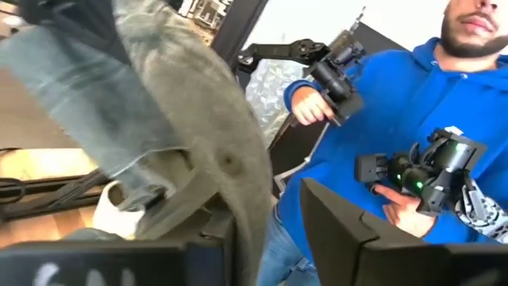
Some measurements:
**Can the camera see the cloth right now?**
Yes.

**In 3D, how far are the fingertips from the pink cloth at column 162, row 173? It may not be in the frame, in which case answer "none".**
none

